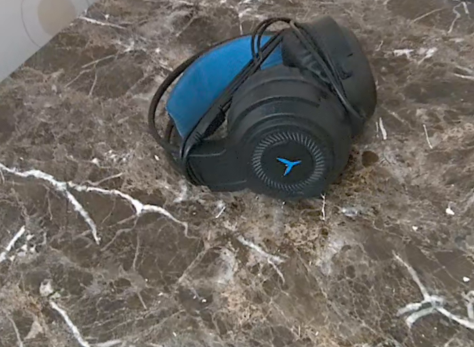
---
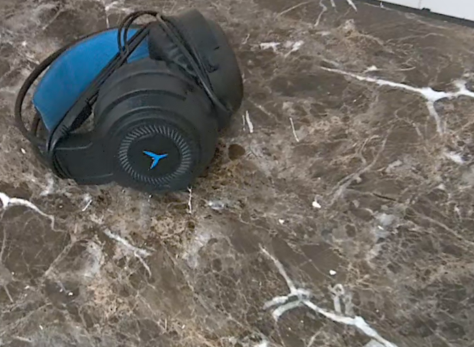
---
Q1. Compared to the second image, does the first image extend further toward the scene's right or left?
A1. Left

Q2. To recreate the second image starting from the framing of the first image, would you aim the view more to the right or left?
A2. Right

